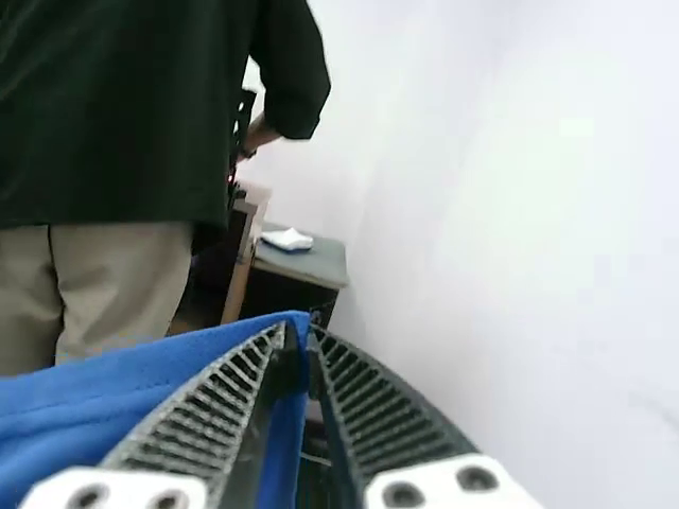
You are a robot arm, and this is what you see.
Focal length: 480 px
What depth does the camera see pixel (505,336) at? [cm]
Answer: That's 95.5 cm.
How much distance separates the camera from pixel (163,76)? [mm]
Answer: The camera is 591 mm from pixel (163,76).
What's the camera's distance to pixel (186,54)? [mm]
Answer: Somewhere near 597 mm.
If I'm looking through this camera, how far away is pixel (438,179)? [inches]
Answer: I'd say 52.5 in.
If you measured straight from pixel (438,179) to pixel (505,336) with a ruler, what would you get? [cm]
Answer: About 52.8 cm apart.
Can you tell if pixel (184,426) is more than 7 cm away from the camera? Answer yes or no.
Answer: yes
